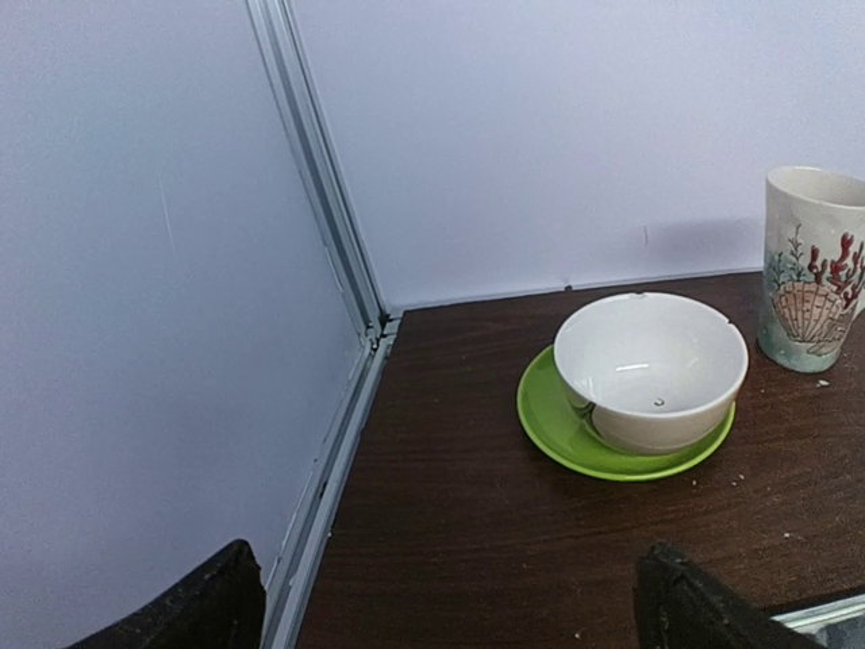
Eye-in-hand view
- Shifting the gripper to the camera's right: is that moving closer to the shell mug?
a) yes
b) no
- a
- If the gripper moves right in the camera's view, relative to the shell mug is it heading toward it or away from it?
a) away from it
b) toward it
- b
